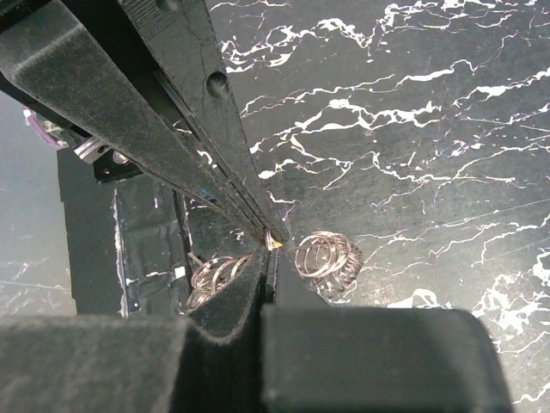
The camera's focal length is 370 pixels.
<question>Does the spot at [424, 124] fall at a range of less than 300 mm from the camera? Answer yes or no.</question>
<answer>no</answer>
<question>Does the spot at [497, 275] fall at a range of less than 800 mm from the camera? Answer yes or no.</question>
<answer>yes</answer>
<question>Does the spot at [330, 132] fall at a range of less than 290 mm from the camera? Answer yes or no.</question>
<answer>no</answer>
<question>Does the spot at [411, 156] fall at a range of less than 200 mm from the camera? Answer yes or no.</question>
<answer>no</answer>
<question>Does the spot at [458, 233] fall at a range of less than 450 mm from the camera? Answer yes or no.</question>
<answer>yes</answer>
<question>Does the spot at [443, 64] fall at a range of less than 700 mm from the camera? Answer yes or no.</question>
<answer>yes</answer>
